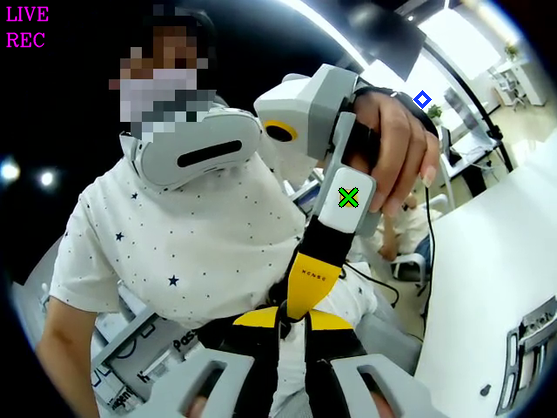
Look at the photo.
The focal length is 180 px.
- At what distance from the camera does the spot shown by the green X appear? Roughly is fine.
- Estimated at 0.08 metres.
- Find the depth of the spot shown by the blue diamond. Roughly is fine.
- Around 2.40 metres.
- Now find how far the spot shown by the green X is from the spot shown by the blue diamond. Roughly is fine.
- They're about 4.37 metres apart.
